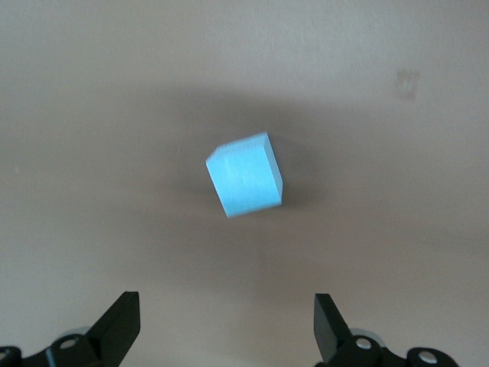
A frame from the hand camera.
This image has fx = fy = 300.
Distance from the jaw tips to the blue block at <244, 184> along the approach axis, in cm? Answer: 12.9 centimeters
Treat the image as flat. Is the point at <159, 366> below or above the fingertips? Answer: below
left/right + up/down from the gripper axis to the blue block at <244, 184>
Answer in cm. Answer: 0.8 centimeters to the right, 5.3 centimeters up
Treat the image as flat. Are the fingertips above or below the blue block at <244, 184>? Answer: below
